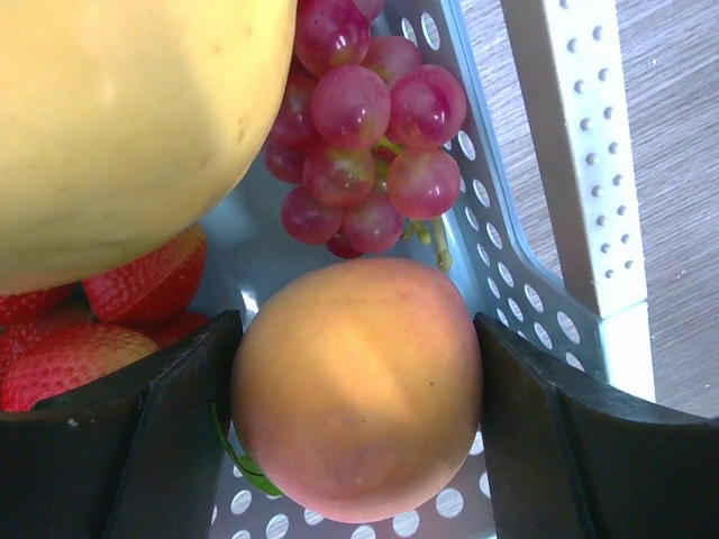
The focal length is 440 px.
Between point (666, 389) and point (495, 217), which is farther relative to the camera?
point (666, 389)

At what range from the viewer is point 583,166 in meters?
0.074

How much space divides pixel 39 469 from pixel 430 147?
0.091 meters

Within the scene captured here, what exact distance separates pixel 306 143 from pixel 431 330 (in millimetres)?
56

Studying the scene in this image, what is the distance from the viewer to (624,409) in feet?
0.228

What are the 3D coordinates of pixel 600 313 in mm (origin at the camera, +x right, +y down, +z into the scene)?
(50, 9, 90)

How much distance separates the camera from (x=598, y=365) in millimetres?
102

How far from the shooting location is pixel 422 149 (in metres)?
0.104

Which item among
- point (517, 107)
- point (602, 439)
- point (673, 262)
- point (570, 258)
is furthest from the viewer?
point (673, 262)

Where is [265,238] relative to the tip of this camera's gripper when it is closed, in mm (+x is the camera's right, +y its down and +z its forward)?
(-31, -28, 6)

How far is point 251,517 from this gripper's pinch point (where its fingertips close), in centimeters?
8.5

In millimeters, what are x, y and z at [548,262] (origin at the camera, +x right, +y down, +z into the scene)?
(79, -4, 184)

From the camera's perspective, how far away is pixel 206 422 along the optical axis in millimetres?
111

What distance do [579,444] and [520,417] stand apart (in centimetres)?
2.5

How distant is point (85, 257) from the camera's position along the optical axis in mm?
63

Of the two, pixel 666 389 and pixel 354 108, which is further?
pixel 666 389

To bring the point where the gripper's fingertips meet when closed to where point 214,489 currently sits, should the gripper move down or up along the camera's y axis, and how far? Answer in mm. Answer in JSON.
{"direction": "down", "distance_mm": 41}

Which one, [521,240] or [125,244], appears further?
[521,240]

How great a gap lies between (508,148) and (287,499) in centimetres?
15.2

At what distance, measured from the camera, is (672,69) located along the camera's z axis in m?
0.155

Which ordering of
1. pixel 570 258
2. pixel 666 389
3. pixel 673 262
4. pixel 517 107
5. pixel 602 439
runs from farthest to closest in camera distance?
pixel 666 389 > pixel 673 262 > pixel 517 107 > pixel 570 258 > pixel 602 439

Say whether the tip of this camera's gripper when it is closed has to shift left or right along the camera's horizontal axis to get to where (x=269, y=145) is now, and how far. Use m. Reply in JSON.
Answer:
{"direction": "left", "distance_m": 0.022}

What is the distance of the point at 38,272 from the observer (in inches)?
2.41

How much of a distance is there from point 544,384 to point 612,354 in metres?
0.022

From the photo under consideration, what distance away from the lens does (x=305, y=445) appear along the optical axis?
10.1 cm

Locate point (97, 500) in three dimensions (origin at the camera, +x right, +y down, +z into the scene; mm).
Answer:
(-40, 35, 66)

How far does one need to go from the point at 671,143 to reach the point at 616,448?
0.512 feet
